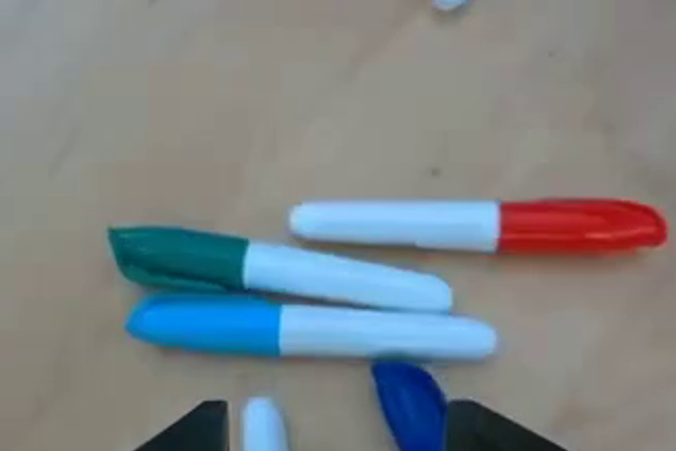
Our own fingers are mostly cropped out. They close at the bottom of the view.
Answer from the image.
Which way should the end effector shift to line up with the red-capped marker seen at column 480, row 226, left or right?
right
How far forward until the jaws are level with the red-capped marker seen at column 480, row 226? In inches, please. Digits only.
2.5
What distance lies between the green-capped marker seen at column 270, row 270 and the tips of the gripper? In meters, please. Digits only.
0.064
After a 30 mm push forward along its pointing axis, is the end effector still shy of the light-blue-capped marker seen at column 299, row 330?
yes
